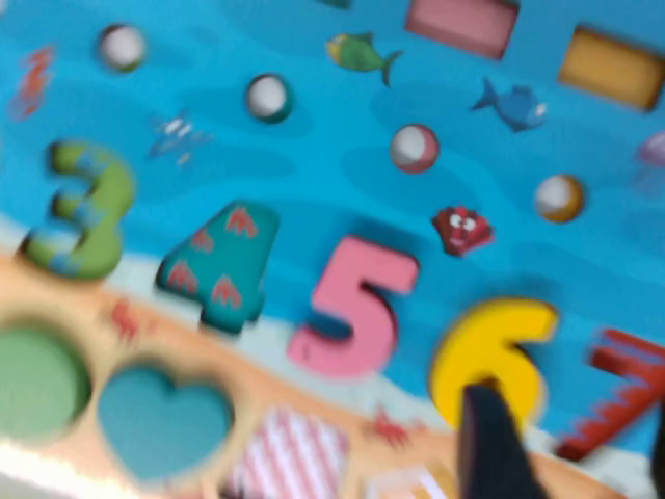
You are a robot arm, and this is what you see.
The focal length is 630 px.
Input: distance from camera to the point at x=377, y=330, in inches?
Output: 7 inches.
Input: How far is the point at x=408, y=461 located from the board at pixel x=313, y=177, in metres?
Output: 0.09 metres.
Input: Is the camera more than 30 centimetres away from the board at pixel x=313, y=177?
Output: No.
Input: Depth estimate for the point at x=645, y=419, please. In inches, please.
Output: 7 inches.
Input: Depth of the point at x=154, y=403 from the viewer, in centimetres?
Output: 19 centimetres.
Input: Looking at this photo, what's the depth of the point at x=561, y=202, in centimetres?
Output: 17 centimetres.
